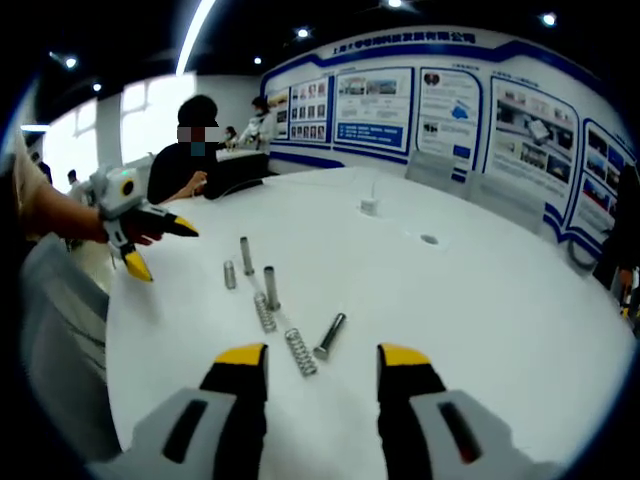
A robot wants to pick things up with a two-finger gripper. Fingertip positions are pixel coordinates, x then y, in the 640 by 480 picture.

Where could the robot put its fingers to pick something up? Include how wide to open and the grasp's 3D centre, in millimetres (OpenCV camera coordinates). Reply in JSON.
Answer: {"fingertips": [[317, 329], [347, 342]], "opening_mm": 35, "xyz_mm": [9, 94, 208]}

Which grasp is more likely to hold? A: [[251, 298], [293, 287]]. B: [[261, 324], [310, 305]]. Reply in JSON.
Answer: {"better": "A", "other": "misses"}

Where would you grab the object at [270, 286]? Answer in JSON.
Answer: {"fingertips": [[249, 293], [295, 289]]}

